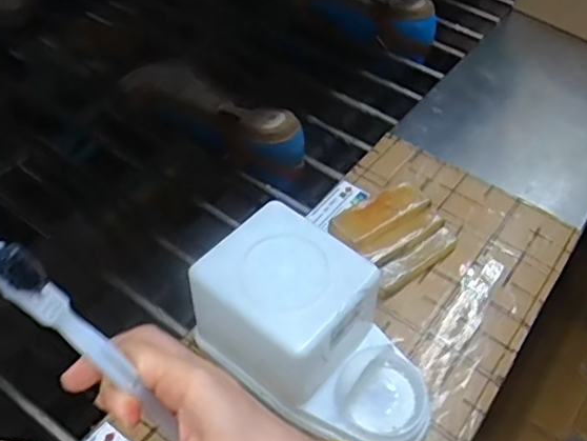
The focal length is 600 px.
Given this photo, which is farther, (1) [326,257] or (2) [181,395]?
(1) [326,257]

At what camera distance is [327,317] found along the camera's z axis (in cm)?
40.8

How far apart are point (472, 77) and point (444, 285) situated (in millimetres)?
342

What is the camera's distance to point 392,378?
1.523ft

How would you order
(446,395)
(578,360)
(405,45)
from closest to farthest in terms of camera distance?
(446,395) < (405,45) < (578,360)

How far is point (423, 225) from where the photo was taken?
57.2cm

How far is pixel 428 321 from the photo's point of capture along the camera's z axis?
526 millimetres

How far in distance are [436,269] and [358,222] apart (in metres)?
0.088

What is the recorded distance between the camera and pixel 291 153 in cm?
68.1

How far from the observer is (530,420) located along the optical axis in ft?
4.176

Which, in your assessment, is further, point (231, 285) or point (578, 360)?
point (578, 360)

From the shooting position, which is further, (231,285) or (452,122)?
(452,122)

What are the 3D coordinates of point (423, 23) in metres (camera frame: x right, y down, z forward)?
(0.188, -0.284, 0.858)

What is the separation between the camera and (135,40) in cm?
120.4

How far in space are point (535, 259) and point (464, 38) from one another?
48.2 centimetres

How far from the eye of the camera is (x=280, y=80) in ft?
2.916

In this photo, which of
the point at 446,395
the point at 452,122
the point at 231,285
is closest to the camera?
the point at 231,285

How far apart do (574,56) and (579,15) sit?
0.194 feet

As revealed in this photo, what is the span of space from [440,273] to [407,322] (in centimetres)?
6.7

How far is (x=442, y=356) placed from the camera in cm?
50.8

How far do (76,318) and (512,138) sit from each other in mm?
580

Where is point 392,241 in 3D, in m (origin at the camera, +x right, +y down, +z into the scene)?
(0.093, 0.020, 0.558)

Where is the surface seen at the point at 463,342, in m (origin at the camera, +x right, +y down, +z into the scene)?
(0.147, 0.106, 0.515)
